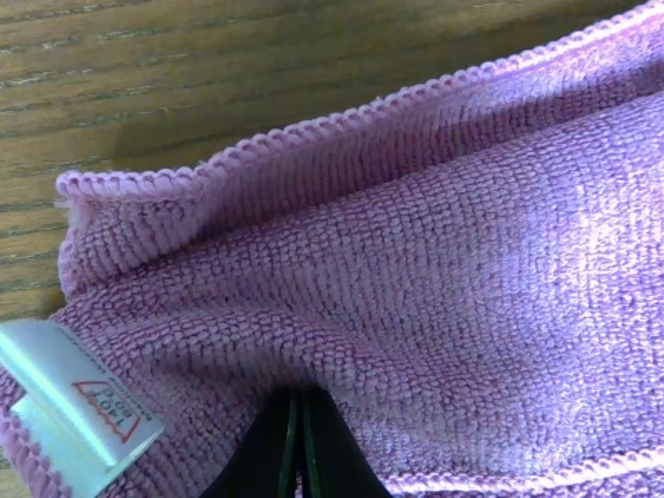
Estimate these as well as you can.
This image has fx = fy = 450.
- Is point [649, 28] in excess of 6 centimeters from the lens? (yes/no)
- Yes
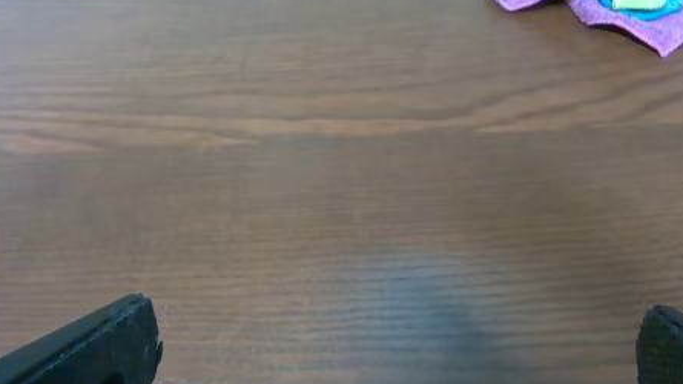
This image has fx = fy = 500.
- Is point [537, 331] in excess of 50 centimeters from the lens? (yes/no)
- No
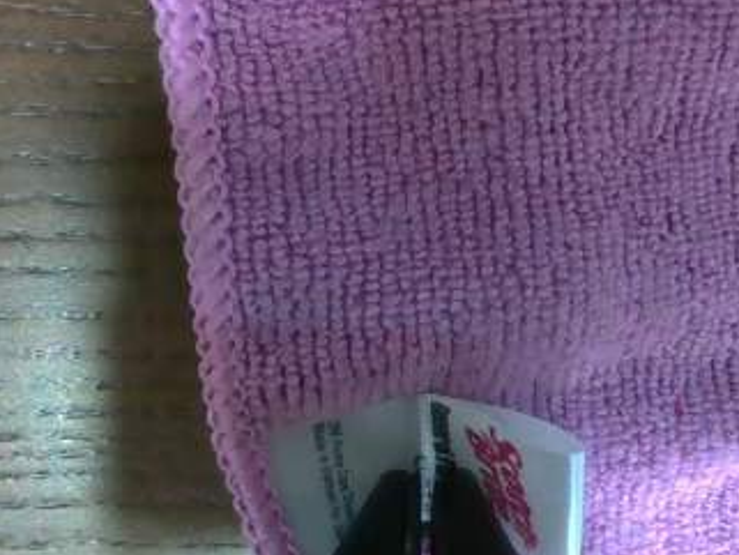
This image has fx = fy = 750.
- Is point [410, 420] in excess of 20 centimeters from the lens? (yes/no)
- No
